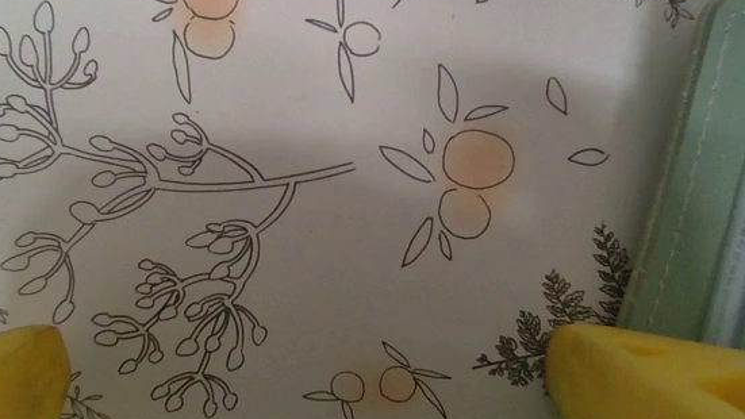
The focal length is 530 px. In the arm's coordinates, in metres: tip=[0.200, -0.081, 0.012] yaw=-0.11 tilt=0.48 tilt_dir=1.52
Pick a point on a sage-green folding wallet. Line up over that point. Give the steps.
Sage-green folding wallet: at (686, 291)
Spot straight below the gripper: (327, 341)
Gap right in the picture ≈ 0.063 m
Gap up in the picture ≈ 0.010 m
Picture right, in the arm's axes = (cos(yaw), sin(yaw)) = (cos(-0.11), sin(-0.11)) = (0.994, -0.110)
Picture up, in the arm's axes = (-sin(yaw), cos(yaw)) = (0.110, 0.994)
Move = gap right * picture right + gap up * picture up = 0.063 * (0.994, -0.110) + 0.010 * (0.110, 0.994) = (0.064, 0.003) m
Target = tip + move = (0.200, -0.081) + (0.064, 0.003) = (0.264, -0.078) m
Distance to move = sqrt(0.064^2 + 0.003^2) = 0.064 m
Lined up before moving (within 0.02 m)? 0.064 >= 0.02, so no
